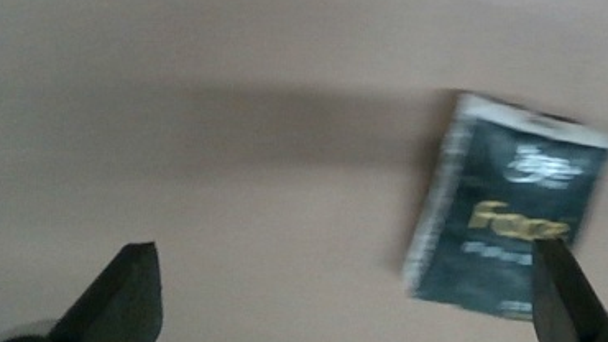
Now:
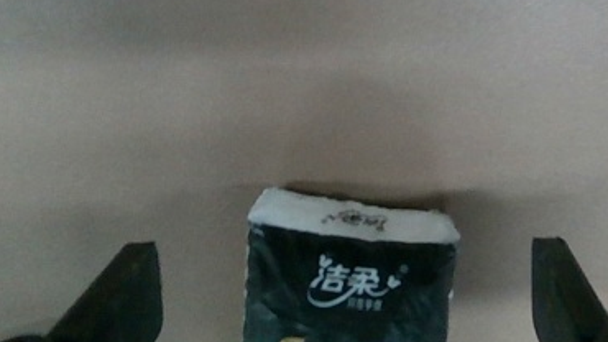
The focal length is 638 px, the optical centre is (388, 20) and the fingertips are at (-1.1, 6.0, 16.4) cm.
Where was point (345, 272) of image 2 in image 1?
[537, 159]
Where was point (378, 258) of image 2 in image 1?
[558, 152]
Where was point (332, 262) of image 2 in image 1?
[527, 151]
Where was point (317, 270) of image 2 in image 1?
[514, 155]
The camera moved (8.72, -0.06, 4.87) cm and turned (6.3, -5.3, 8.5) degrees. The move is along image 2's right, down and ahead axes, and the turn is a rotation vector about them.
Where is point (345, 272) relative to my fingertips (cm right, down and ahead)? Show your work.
Same point in image 1: (537, 159)
Lens distortion: small
With the camera's turn undone = (537, 159) rotated by (-6.3, 5.3, -8.5) degrees = (632, 210)
Shift in x = 632 - 345 = 287 px
Pixels from centre = 632 - 388 = 244 px
Depth = (focal length * move right - pixels from centre * move ahead) / shift = (638 * 8.72 - 244 * 4.87) / 287 = (5563.36 - 1188.28) / 287 = 4375.08 / 287 = 15.2 cm
Right of the camera = (x - centre x) * depth / focal length = (345 - 388) * 15.2 / 638 = -1.0 cm
Down from the camera = (y - centre y) * depth / focal length = (272 - 20) * 15.2 / 638 = 6.0 cm
Offset = (right, down, depth) - fingertips = (-1.0, 6.0, 15.2) - (-1.1, 6.0, 16.4) = (0.1, 0.0, -1.2) cm
Is that point where the fingertips would close? yes
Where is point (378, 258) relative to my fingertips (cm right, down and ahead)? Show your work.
Same point in image 1: (558, 152)
Lens distortion: small
With the camera's turn undone = (558, 152) rotated by (-6.3, 5.3, -8.5) degrees = (653, 199)
Shift in x = 653 - 378 = 275 px
Pixels from centre = 653 - 388 = 265 px
Depth = (focal length * move right - pixels from centre * move ahead) / shift = (638 * 8.72 - 265 * 4.87) / 275 = (5563.36 - 1290.55) / 275 = 4272.81 / 275 = 15.5 cm
Right of the camera = (x - centre x) * depth / focal length = (378 - 388) * 15.5 / 638 = -0.2 cm
Down from the camera = (y - centre y) * depth / focal length = (258 - 20) * 15.5 / 638 = 5.8 cm
Offset = (right, down, depth) - fingertips = (-0.2, 5.8, 15.5) - (-1.1, 6.0, 16.4) = (0.9, -0.2, -0.9) cm
Is that point where the fingertips would close? yes
